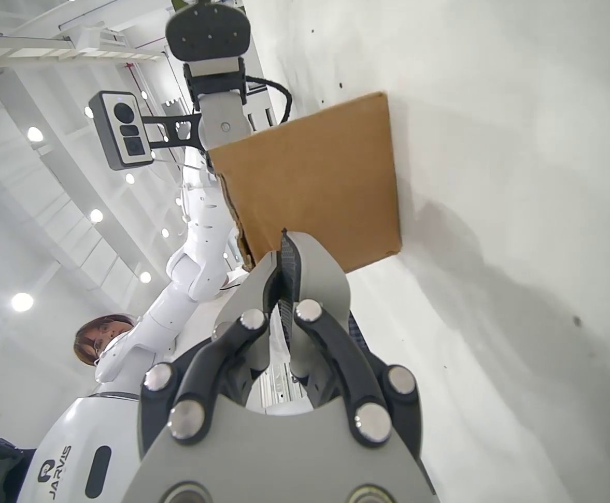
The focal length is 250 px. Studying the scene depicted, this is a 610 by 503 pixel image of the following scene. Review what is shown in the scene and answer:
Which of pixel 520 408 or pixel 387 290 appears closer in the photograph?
pixel 520 408

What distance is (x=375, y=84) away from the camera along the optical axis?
0.098m

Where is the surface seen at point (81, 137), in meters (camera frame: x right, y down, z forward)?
(-3.773, -1.925, 3.747)

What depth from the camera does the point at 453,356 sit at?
10.8 centimetres

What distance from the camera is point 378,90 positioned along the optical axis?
0.098 m

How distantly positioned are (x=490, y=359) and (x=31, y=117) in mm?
5451

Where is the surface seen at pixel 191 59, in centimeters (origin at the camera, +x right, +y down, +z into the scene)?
(-7.7, -13.0, 15.5)

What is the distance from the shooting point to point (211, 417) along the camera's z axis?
0.058 meters

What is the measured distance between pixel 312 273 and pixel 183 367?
0.175 ft

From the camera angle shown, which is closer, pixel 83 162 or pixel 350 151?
pixel 350 151

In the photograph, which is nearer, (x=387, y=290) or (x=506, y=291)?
(x=506, y=291)

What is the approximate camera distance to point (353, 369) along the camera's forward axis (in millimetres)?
68

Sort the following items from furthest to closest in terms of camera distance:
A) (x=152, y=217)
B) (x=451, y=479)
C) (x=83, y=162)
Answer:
(x=152, y=217), (x=83, y=162), (x=451, y=479)

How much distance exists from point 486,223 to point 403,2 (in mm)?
66

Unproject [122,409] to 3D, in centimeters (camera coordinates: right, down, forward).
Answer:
(-32.4, 28.2, 40.8)

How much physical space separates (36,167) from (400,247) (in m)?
4.993

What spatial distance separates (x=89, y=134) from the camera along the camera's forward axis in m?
3.984

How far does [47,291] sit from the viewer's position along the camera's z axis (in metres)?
3.158

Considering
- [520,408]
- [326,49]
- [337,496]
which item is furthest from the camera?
[326,49]

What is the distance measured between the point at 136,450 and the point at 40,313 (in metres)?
4.321

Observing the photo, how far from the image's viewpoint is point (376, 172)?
114 mm

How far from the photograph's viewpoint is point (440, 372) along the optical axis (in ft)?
0.424

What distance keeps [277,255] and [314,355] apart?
0.172 feet
